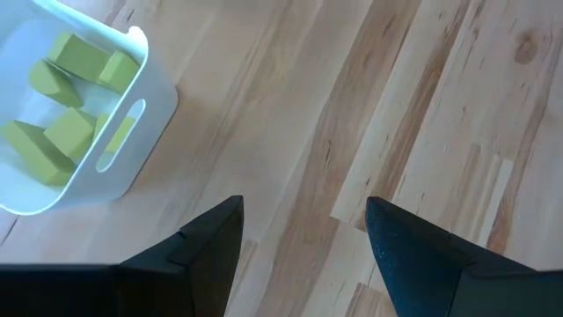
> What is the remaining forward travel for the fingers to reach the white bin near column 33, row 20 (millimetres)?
About 202 millimetres.
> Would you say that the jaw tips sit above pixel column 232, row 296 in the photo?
Yep.
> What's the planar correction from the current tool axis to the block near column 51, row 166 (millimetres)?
191 millimetres to the left / 24 millimetres down.
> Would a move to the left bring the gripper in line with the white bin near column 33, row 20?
Yep.
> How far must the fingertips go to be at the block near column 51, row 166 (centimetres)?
About 22.1 centimetres.
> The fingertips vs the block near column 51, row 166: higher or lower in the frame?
Lower.
